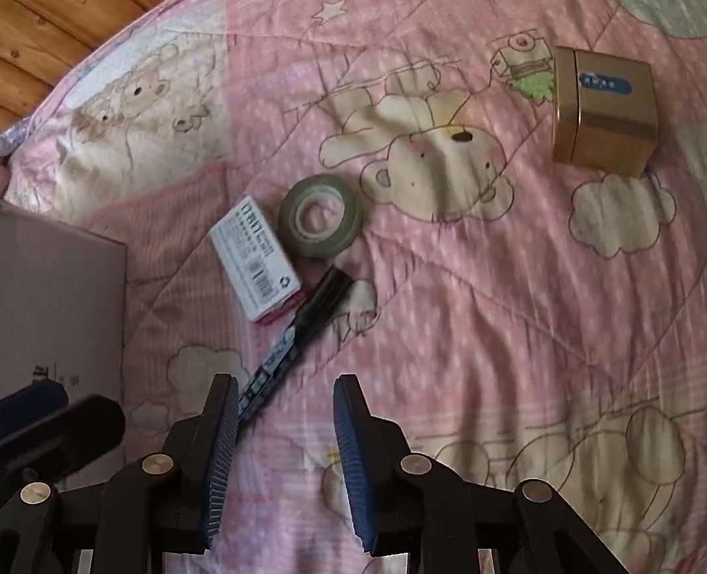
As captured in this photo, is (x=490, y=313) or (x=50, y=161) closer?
(x=490, y=313)

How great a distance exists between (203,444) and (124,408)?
0.742 feet

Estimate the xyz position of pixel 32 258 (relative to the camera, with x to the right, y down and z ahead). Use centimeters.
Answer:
(-20.0, -1.8, 20.0)

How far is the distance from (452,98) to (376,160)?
0.060 metres

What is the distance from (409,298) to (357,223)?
0.050 metres

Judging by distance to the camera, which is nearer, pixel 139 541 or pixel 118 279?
pixel 139 541

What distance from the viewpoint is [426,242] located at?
0.207 metres

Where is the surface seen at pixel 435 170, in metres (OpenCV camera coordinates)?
(0.046, -0.062, 0.212)

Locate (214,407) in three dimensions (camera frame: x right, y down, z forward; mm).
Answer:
(-35, 32, 98)

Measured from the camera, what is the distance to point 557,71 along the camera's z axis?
154 millimetres

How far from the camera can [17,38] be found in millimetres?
287

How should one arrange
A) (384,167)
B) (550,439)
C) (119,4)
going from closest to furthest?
(550,439)
(384,167)
(119,4)

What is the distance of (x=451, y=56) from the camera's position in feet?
0.725

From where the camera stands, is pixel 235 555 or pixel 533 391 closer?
pixel 533 391

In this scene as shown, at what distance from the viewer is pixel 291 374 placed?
0.219 metres

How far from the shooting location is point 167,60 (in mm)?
322

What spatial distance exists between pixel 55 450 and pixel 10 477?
16mm

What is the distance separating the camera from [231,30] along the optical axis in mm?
298

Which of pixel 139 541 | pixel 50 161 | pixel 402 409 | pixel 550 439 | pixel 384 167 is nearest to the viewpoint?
pixel 139 541

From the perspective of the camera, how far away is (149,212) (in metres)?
0.284

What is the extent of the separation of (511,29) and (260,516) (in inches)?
13.14

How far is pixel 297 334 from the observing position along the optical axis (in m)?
0.212

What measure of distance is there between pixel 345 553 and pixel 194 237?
21.9 centimetres
